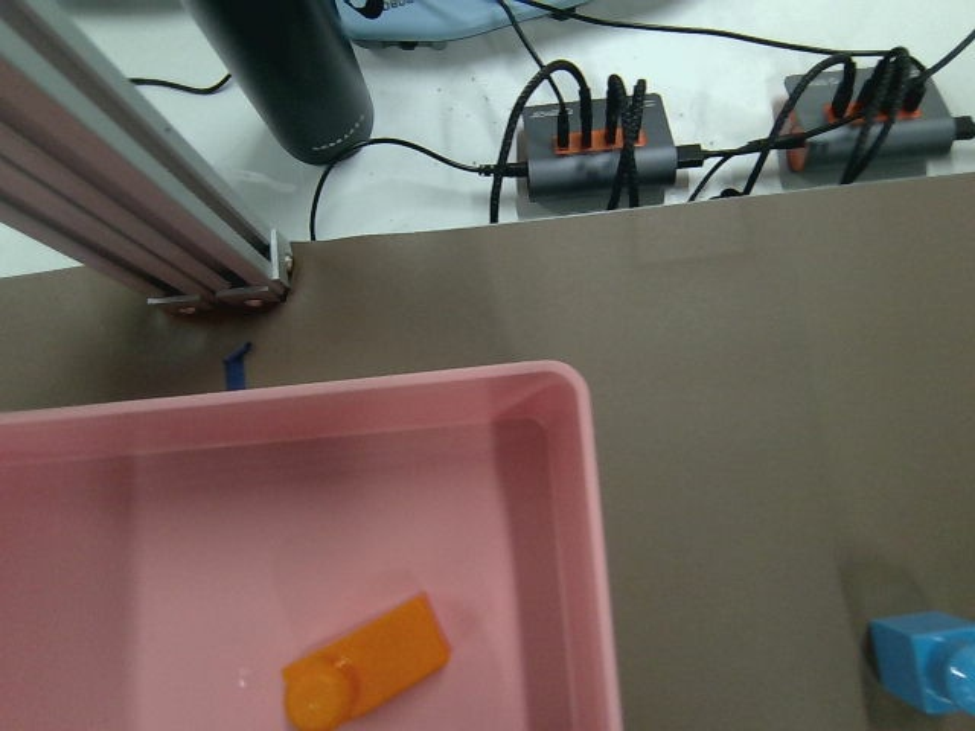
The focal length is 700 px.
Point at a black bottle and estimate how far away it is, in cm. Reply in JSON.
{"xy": [290, 78], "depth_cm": 39.6}
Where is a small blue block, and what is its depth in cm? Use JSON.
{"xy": [928, 678], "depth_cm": 28.7}
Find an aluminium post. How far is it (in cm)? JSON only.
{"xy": [137, 213], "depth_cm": 25.2}
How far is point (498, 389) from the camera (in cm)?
27.2
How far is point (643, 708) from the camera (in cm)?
32.4
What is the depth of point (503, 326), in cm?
35.8
